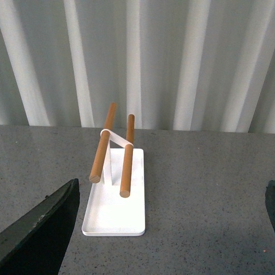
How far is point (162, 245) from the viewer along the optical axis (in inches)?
14.64

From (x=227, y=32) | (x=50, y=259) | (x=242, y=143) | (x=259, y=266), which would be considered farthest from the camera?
(x=242, y=143)

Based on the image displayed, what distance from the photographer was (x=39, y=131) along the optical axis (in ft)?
2.256

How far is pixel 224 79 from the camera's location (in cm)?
63.6

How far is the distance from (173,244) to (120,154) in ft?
0.875

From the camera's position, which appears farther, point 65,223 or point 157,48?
point 157,48

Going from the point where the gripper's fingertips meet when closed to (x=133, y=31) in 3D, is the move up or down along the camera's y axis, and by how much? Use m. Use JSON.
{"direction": "up", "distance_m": 0.277}

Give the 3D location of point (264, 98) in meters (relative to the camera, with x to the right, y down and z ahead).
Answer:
(0.384, -0.117, 0.670)

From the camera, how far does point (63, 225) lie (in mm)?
85

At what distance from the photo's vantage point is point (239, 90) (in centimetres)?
63.3

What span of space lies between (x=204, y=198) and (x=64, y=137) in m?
0.414

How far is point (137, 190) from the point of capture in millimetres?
473

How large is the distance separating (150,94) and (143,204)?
322mm

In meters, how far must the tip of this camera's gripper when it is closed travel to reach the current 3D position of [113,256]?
0.308

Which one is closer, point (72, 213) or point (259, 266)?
point (72, 213)

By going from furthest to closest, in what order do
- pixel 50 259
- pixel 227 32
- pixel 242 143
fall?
1. pixel 242 143
2. pixel 227 32
3. pixel 50 259

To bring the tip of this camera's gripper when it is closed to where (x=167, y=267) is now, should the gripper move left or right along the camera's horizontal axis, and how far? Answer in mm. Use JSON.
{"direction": "right", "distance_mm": 31}

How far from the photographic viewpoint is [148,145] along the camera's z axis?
24.85 inches

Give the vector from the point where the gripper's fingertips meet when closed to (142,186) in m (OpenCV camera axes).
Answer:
(-0.004, 0.081, 0.382)

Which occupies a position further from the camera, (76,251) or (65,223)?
(76,251)

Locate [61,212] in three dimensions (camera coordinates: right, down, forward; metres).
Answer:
(-0.027, 0.027, 0.083)

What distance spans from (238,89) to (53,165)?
20.95 inches

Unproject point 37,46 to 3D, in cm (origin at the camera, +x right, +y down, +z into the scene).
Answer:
(-25.1, -23.0, 59.0)

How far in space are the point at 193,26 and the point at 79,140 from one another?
0.413 m

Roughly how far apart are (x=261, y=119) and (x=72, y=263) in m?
0.663

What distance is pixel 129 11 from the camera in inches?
20.90

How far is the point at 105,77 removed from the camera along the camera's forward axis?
0.637 meters
